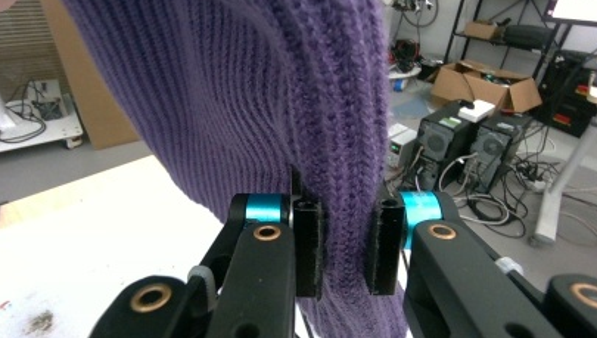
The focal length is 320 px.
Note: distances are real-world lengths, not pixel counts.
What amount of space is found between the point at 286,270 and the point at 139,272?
371mm

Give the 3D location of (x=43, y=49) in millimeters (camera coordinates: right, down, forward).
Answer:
(-1364, -639, 1711)

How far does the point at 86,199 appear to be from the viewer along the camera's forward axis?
47.0 cm

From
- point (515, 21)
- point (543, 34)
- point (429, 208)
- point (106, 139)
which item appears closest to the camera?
point (429, 208)

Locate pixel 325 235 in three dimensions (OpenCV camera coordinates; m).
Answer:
(0.007, 0.019, 0.090)

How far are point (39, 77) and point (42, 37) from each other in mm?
217

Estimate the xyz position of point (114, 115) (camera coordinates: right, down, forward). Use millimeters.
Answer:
(-991, -285, 1722)

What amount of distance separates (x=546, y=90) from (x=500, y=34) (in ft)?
1.85

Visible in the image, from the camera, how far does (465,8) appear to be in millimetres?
2770

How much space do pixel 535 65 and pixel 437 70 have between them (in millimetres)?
738

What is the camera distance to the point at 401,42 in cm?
309.7

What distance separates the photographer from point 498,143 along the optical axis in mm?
1450

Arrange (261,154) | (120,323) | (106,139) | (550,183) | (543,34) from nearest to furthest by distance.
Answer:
(120,323), (261,154), (550,183), (106,139), (543,34)

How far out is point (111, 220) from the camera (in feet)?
1.43

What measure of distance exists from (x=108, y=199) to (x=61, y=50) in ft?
4.65

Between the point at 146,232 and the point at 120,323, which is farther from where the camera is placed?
the point at 146,232

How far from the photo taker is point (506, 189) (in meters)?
1.66

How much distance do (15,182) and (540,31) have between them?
3.35m

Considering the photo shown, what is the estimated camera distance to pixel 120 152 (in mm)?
1737

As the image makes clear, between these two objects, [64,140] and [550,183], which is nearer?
[550,183]

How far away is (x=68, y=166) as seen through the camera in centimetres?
160.9

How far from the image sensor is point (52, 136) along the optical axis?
1631 millimetres

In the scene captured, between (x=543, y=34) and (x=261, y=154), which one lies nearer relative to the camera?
(x=261, y=154)
